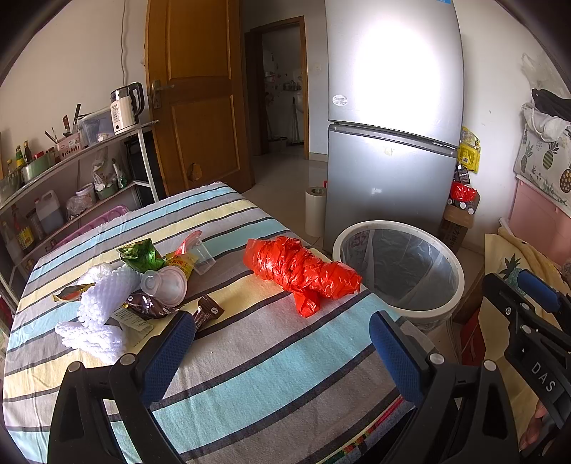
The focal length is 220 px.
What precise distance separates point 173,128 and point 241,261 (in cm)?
122.0

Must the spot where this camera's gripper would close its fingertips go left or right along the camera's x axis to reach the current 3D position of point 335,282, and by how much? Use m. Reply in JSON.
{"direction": "right", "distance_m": 0.048}

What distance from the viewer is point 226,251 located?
297 mm

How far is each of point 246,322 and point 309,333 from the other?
0.202 feet

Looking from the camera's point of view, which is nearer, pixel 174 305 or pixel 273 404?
pixel 273 404

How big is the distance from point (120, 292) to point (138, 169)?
1264 millimetres

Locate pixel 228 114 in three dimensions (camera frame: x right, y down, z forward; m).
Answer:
(-0.398, -0.985, 1.338)

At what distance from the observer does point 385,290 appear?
19.32 inches

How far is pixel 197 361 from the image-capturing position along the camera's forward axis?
6.64 inches

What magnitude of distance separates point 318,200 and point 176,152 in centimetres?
90.3

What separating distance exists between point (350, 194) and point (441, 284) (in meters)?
0.56

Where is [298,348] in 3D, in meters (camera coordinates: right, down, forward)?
(0.014, 0.087, 0.179)

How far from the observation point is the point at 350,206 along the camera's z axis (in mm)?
838

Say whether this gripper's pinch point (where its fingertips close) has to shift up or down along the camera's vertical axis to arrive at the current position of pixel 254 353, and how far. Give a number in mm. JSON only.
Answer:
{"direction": "down", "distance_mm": 56}

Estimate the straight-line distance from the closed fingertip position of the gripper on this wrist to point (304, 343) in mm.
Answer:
74

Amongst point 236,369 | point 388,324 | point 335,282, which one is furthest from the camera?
point 335,282

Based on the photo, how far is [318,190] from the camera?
1.15 m

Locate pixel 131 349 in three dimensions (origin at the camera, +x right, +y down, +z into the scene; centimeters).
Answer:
(-15.7, 10.4, 17.0)

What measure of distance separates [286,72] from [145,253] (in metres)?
3.92

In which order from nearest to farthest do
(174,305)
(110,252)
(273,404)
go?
(273,404) → (174,305) → (110,252)

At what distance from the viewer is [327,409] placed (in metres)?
0.13

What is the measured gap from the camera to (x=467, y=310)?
618 millimetres

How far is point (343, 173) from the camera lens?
2.565 feet

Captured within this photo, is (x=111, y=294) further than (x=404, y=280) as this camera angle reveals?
No

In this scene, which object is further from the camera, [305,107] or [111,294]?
[305,107]

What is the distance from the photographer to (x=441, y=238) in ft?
3.14

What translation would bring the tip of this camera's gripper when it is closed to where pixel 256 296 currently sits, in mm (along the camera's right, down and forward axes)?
(-28, 15, 100)
